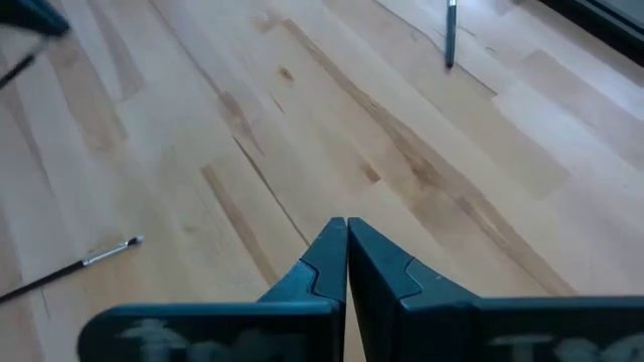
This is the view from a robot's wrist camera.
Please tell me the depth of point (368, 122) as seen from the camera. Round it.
32 cm
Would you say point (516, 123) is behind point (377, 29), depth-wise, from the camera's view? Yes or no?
no
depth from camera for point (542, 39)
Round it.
34 cm
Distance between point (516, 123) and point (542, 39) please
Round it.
11 cm
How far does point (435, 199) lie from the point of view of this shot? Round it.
28 cm
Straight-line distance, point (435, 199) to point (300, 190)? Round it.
12 cm
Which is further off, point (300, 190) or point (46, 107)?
point (46, 107)
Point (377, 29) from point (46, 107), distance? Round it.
38 cm
